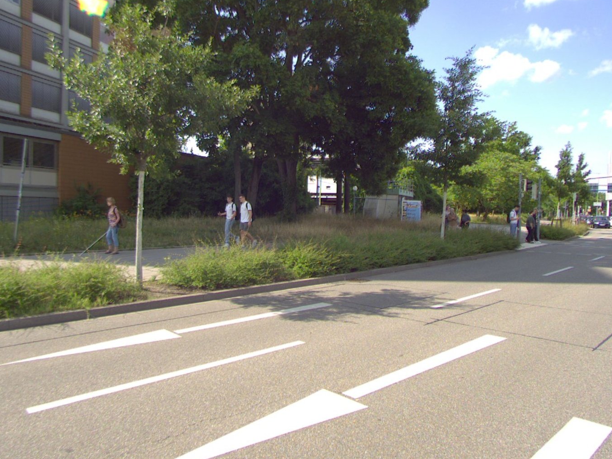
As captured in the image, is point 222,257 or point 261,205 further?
point 261,205

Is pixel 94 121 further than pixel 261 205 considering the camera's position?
No

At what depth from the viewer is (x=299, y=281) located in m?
9.67

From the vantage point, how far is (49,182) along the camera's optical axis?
22.7 meters

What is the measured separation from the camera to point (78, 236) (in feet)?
46.9

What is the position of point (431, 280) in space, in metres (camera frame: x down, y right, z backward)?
(1.12, 2.88, -10.57)

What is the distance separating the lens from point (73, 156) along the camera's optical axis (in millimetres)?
23571

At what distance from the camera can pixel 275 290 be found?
351 inches

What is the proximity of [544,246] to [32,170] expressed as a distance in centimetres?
2514

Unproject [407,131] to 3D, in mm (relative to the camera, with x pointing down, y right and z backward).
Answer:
(-4281, 4604, -20643)

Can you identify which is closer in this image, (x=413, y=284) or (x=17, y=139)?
(x=413, y=284)

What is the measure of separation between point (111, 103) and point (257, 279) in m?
4.29

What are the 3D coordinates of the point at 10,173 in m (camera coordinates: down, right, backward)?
(-2.56, -14.10, -20.79)

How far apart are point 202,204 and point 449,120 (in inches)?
751

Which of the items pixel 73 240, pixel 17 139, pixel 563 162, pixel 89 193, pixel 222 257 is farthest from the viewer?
pixel 563 162

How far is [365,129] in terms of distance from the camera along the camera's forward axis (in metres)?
20.1

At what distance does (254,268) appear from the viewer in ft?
30.9

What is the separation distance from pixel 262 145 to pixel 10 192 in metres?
12.5

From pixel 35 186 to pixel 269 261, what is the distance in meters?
18.0

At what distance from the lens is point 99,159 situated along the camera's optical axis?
25.1 meters

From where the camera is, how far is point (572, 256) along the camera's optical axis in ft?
54.6

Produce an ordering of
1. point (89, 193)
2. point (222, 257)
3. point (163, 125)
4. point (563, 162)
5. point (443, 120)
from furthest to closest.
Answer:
point (563, 162) > point (89, 193) > point (443, 120) > point (222, 257) > point (163, 125)

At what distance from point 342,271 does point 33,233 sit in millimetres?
9493
